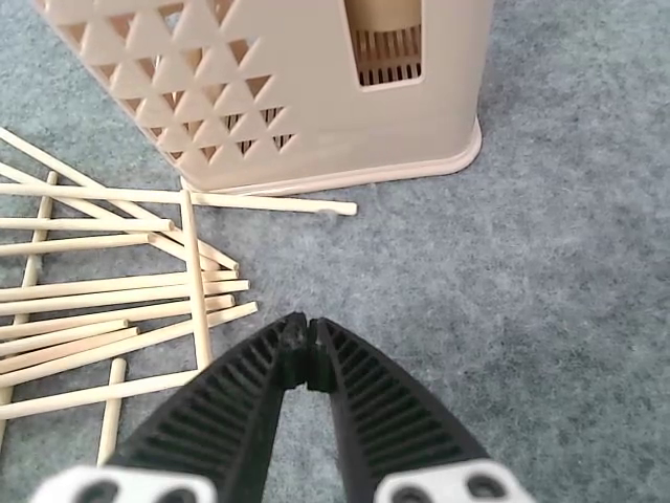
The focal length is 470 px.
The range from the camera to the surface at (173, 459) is 7.9cm.
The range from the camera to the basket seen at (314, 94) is 17.1cm.
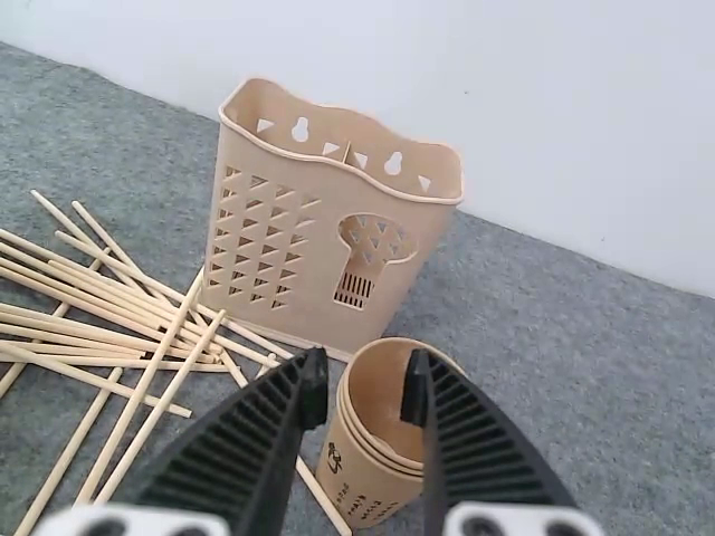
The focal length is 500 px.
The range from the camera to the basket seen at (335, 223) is 30.4cm.
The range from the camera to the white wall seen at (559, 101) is 52.5cm.
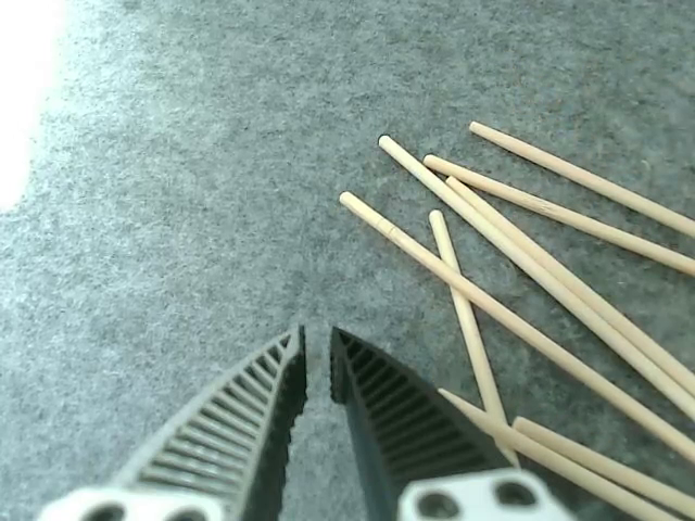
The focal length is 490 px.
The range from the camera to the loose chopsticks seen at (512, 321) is 17.7cm.
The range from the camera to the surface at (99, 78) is 24.4cm.
